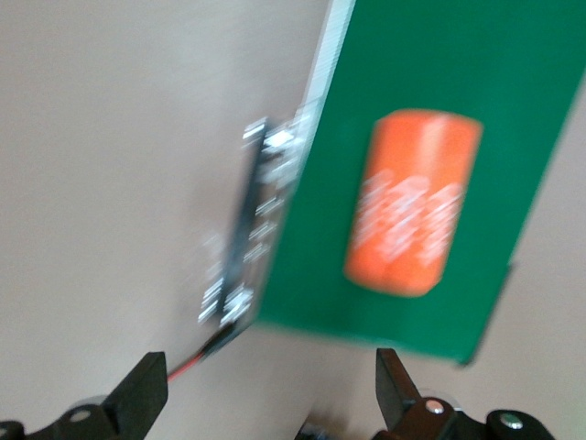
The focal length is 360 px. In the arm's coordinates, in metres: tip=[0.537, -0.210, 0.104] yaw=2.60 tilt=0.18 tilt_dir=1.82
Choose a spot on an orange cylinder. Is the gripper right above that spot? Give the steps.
Orange cylinder: pixel (422, 155)
Going straight down, the gripper lands at: (268, 313)
Error right in the image ≈ 0.082 m
Error up in the image ≈ 0.091 m
Image right, in the arm's axes = (cos(yaw), sin(yaw)) = (cos(2.60), sin(2.60)) = (-0.857, 0.516)
Image up, in the arm's axes = (-sin(yaw), cos(yaw)) = (-0.516, -0.857)
Move = error right · image right + error up · image up = 0.082 · (-0.857, 0.516) + 0.091 · (-0.516, -0.857) = (-0.117, -0.036) m
Target = tip + move = (0.537, -0.210) + (-0.117, -0.036) = (0.420, -0.246) m
Length of the move = √((-0.117)² + (-0.036)²) = 0.122 m
Lined up (within 0.02 m)? 0.122 ≥ 0.02, so no
